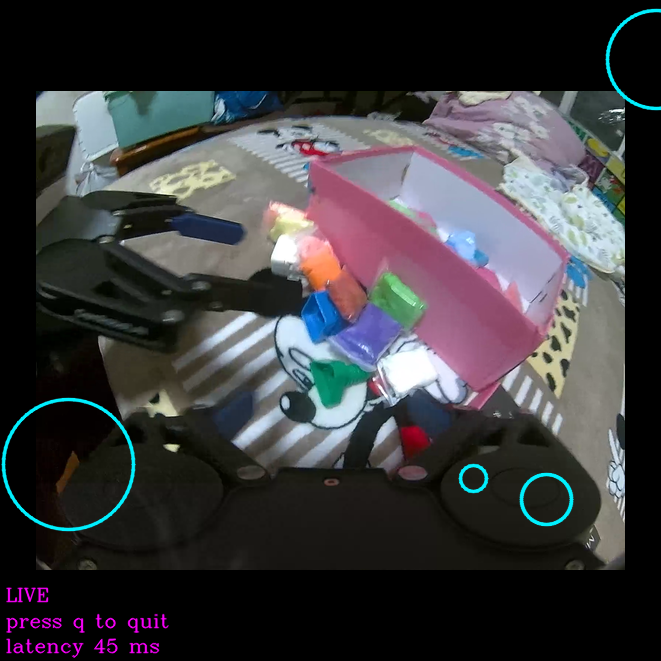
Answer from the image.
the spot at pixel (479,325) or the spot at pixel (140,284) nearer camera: spot at pixel (140,284)
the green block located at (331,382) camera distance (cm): 22.3
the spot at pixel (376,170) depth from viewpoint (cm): 33.2
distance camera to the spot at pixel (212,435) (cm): 6.9
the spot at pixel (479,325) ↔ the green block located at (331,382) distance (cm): 13.2
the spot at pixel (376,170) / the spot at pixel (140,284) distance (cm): 34.0
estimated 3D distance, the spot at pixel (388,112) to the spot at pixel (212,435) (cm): 216.3
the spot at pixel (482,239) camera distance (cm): 34.2
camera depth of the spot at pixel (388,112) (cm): 148.0
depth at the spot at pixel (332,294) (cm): 24.2
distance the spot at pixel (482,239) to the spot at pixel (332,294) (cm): 26.0
